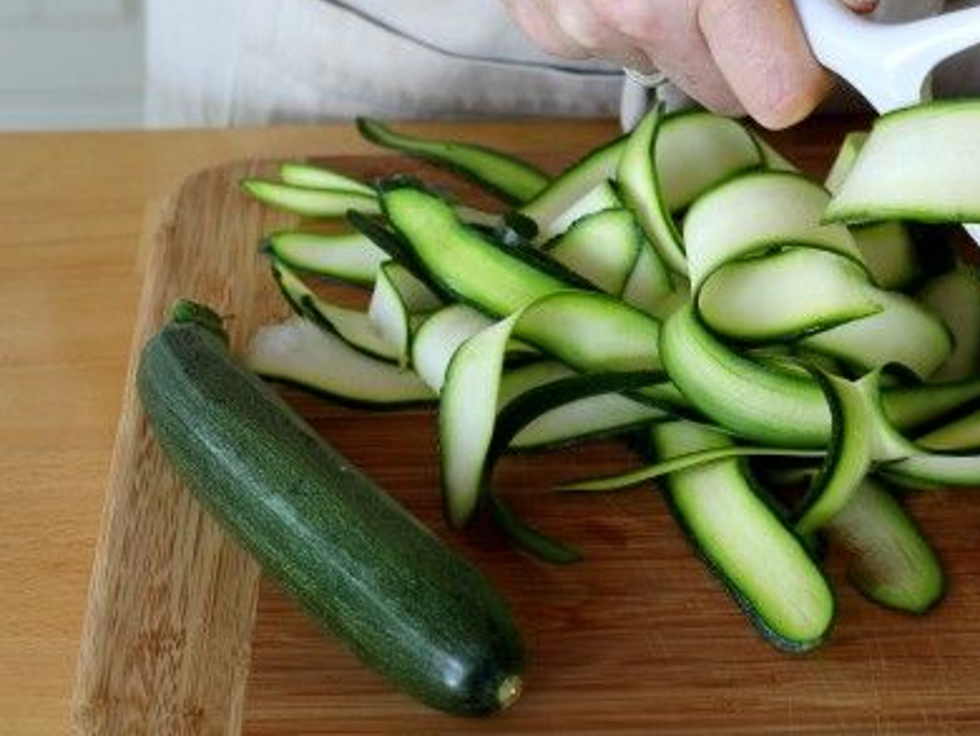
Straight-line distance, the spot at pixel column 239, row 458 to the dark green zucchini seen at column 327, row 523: 0.05 m.
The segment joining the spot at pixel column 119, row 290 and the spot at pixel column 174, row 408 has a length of 0.19 m.
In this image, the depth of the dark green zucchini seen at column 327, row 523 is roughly 1.22 m.
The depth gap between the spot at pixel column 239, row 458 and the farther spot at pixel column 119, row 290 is 0.20 m.
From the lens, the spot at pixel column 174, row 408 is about 1.28 m away.
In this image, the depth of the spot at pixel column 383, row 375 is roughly 1.33 m.
